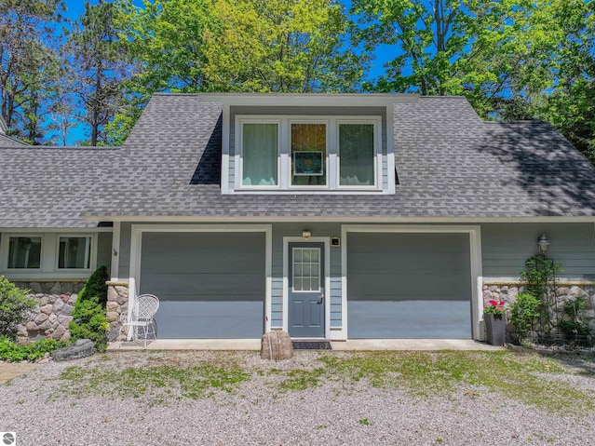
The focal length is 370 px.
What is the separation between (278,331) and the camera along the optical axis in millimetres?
6411

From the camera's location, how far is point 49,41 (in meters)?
18.6

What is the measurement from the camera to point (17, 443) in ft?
11.5

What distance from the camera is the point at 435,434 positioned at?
3705 millimetres

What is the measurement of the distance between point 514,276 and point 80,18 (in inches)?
890

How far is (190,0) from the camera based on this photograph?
1791 cm

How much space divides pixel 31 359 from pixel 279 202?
505 cm

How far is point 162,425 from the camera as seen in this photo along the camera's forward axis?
387 cm

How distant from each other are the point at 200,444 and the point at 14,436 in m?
1.84

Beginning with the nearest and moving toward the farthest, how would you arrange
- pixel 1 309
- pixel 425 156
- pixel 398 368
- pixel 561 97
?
pixel 398 368 → pixel 1 309 → pixel 425 156 → pixel 561 97

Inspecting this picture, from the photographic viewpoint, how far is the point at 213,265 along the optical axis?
24.5 feet

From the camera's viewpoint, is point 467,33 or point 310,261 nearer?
point 310,261

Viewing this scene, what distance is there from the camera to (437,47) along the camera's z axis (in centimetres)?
1765

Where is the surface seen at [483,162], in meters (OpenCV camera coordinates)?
(4.21, -1.37, 8.41)

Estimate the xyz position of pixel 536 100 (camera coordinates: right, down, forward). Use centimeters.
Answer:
(1141, -586, 1775)

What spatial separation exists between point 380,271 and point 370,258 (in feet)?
1.10

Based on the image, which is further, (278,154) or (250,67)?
(250,67)

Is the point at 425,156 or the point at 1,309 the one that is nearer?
the point at 1,309

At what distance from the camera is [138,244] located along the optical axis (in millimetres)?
7352

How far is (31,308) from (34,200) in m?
2.38

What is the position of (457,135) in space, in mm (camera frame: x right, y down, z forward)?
(4004, -2189, 9307)

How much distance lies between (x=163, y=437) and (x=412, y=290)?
5.38 meters

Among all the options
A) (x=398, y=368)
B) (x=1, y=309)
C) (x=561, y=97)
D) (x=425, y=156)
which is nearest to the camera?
(x=398, y=368)
